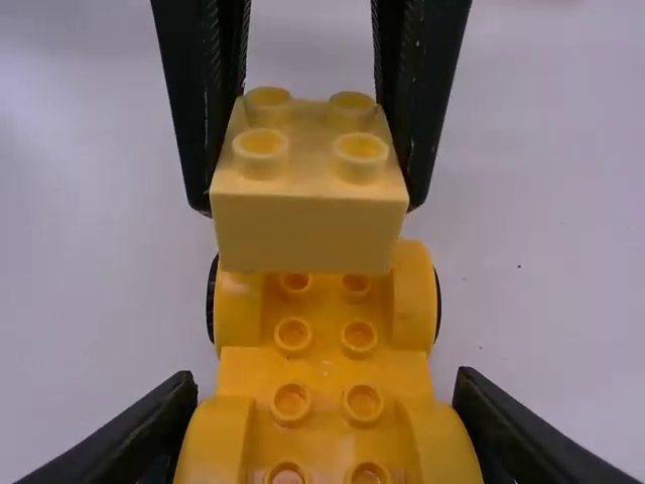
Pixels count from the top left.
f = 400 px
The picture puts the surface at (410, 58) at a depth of 7 cm.
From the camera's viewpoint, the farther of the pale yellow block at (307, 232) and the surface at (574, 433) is the surface at (574, 433).
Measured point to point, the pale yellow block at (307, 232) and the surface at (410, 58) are 4 cm apart.
